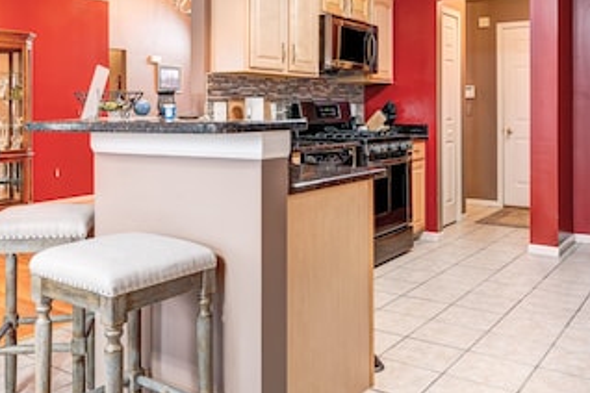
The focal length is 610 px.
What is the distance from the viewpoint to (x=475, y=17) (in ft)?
23.9

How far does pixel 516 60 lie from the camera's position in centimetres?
715

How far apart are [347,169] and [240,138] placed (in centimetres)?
70

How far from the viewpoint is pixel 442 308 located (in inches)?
147

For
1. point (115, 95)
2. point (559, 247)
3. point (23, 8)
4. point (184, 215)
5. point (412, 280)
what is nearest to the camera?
point (184, 215)

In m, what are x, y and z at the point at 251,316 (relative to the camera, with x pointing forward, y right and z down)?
(1.80, -0.13, 0.34)

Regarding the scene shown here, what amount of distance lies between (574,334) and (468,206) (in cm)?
425

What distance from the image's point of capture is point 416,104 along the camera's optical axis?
5.81m

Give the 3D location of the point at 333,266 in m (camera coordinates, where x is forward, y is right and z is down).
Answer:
(2.16, 0.13, 0.23)

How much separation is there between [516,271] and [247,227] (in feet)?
11.0

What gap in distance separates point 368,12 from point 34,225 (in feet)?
13.3

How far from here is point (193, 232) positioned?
1.90 meters

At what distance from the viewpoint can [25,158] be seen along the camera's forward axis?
20.2ft

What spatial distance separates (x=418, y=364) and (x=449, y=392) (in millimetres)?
280

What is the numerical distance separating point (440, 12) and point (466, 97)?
1.90m

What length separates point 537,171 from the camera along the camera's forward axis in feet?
16.9

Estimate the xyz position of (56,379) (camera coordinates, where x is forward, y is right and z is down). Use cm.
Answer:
(273, -104, 78)

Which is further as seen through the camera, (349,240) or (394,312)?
(394,312)

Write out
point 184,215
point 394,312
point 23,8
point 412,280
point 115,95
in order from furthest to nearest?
point 23,8
point 412,280
point 394,312
point 115,95
point 184,215

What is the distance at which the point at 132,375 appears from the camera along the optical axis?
1.78 metres

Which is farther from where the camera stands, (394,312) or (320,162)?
(320,162)

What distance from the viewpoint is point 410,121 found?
588 centimetres
